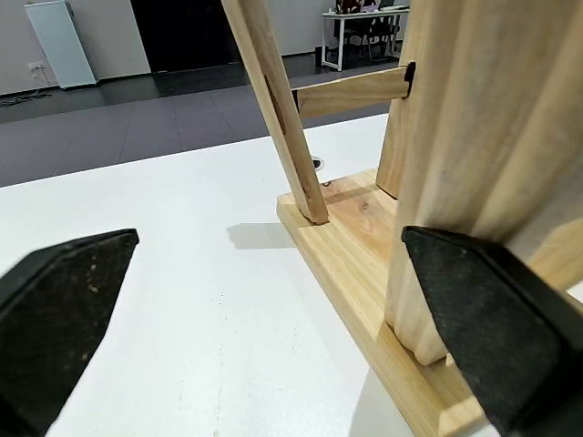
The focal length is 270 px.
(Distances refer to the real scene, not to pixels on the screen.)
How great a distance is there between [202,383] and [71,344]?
146 millimetres

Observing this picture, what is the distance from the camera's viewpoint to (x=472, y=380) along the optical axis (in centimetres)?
6.6

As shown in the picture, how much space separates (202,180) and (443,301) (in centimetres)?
41.5

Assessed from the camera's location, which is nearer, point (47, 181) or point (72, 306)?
point (72, 306)

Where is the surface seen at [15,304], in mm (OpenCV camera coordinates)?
(-52, 14, 52)

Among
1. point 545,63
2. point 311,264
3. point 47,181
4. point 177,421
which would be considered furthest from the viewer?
point 47,181

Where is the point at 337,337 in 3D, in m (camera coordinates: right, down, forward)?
(0.037, 0.082, 0.213)

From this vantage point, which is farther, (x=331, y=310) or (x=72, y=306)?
(x=331, y=310)

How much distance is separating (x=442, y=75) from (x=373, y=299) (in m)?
0.16

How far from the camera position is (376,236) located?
0.27 m

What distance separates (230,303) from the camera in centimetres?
24.3

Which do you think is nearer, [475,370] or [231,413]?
[475,370]

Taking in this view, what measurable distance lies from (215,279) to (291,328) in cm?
9.3

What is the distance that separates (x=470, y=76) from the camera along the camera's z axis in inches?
2.84

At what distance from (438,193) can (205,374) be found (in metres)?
0.19

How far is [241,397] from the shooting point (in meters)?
0.18

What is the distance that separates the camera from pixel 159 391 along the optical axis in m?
0.19

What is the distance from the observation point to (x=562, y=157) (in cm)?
6.5

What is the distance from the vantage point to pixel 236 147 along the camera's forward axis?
540 millimetres

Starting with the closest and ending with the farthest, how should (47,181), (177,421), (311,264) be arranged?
(177,421), (311,264), (47,181)

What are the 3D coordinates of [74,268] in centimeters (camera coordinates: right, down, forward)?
(-5.2, 0.9, 6.7)

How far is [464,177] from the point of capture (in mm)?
83
